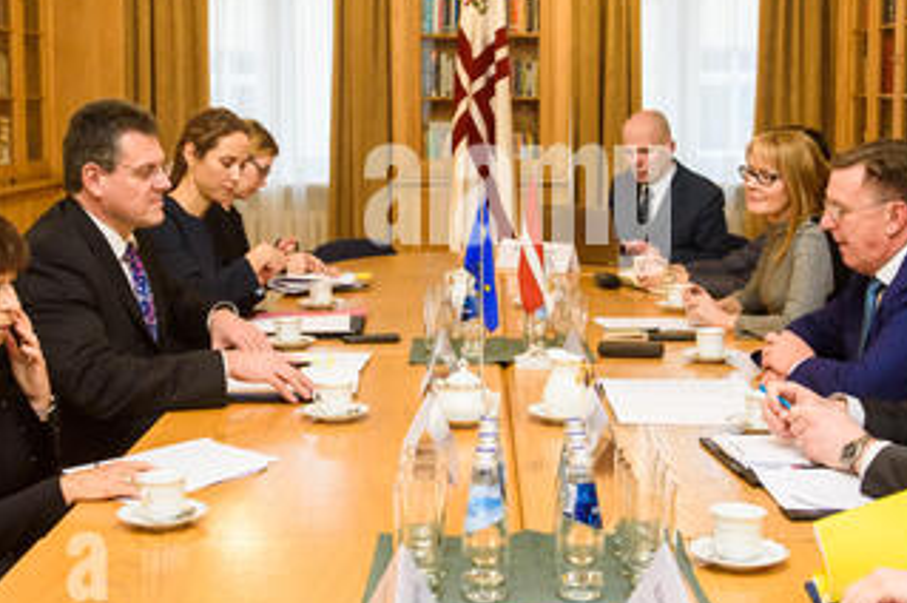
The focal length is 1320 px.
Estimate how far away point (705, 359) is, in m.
3.163
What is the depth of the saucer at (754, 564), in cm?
172.5
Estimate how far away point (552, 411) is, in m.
2.527
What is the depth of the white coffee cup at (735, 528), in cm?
172.1
